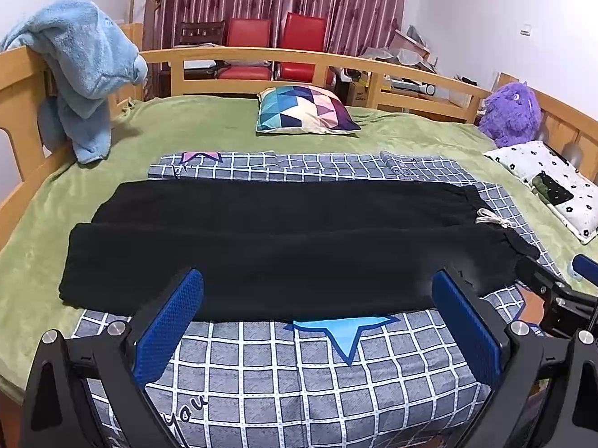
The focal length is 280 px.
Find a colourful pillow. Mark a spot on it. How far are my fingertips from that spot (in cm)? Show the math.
Where the fingertips would meet: pixel (317, 262), depth ≈ 13.1 cm
Colourful pillow: pixel (304, 109), depth ≈ 96.5 cm
Ahead = object depth - fingertip depth = 96.5 - 13.1 = 83.4 cm
Right of the fingertips ≈ -4.5 cm
Down from the fingertips ≈ -32.5 cm
Straight-line distance = √(ahead² + right² + down²) = √(83.4² + (-4.5)² + (-32.5)²) = 89.6 cm
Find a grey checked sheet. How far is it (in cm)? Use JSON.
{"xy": [304, 377], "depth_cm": 28.9}
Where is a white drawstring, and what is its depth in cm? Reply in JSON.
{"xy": [494, 218], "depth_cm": 59.9}
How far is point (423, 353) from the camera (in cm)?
32.9
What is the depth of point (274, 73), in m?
1.917
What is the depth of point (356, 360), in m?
0.320
